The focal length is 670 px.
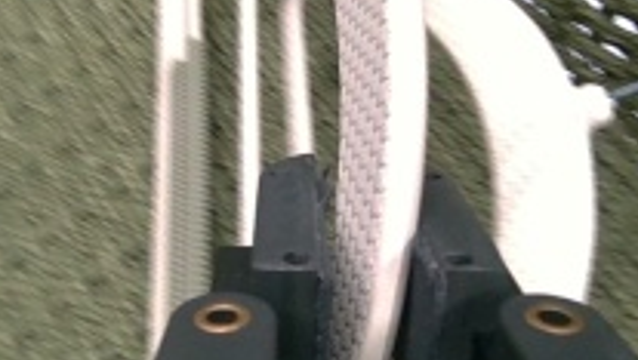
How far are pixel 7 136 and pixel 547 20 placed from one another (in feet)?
0.601

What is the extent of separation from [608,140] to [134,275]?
0.152 meters

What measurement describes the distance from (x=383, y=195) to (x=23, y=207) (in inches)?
6.66

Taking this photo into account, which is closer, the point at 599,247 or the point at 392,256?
the point at 392,256

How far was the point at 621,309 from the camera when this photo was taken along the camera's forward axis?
0.190 meters

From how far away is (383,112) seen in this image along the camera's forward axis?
0.284 ft

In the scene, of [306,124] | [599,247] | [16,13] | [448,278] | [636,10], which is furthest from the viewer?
[16,13]

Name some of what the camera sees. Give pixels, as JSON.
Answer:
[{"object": "cream hanger", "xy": [383, 115]}]

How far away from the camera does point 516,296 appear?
76mm

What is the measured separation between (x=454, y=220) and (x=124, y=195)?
150mm

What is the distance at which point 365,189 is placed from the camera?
9.1 cm

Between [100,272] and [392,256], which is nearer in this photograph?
[392,256]

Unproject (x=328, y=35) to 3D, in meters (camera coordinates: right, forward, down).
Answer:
(0.003, 0.238, -0.051)

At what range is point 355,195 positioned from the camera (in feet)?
0.304

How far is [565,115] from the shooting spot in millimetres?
93

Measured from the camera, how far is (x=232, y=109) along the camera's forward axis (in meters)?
0.228

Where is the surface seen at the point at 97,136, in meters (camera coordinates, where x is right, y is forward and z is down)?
(-0.077, 0.227, -0.015)

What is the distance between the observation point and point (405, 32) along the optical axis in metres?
0.085
